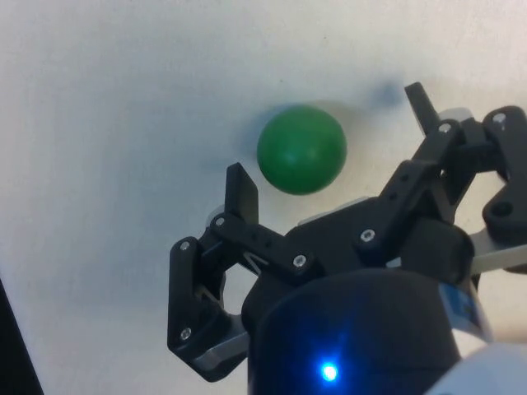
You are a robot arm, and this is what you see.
Prompt: Give me the depth of the white cloth.
[A] 26 centimeters
[B] 42 centimeters
Response: [A] 26 centimeters

Prompt: What's the grasp width for the green ball?
[A] 13 centimeters
[B] 4 centimeters
[C] 8 centimeters
[D] 23 centimeters
Response: [B] 4 centimeters

Prompt: How far is the green ball at (300, 150) located from the white cloth at (123, 99)?
[A] 1 centimeter
[B] 5 centimeters
[C] 10 centimeters
[D] 2 centimeters
Response: [C] 10 centimeters

